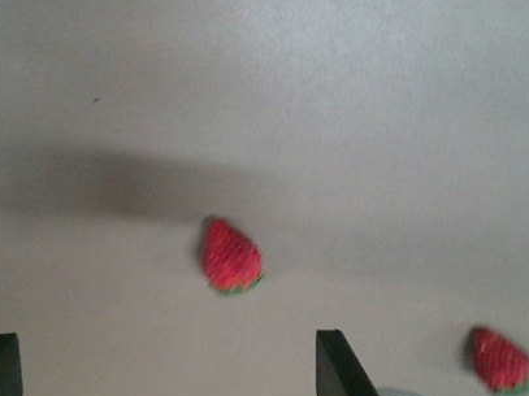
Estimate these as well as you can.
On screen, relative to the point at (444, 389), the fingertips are higher.
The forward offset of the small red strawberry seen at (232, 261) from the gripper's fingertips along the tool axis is 9.3 cm.
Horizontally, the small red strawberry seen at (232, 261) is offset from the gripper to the right.
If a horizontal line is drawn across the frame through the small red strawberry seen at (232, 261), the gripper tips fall below it.
